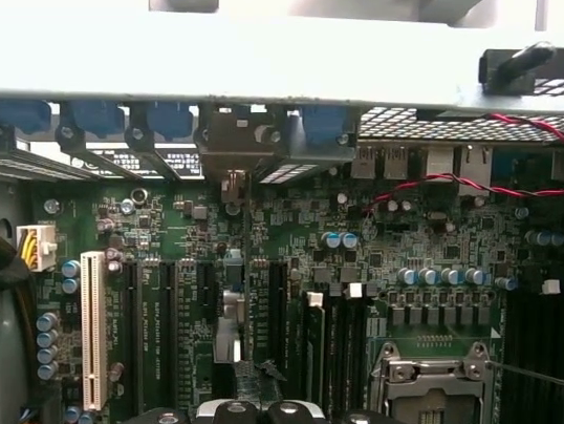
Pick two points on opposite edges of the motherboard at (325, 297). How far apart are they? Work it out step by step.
Real span ~ 27.3 cm
Endpoints: (38, 288), (506, 303)
Span in pixels = sqrt((506 - 38)**2 + (303 - 288)**2) = 468 px
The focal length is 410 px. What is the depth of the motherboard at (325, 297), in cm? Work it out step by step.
Depth = focal length * real span / span in pixels = 410 * 27.3 / 468 = 23.9 cm
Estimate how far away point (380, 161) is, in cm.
22.2
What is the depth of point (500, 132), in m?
0.181
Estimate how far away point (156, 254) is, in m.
0.233
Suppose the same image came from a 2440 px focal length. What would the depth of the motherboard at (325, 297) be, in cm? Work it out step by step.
Depth = focal length * real span / span in pixels = 2440 * 27.3 / 468 = 142.3 cm
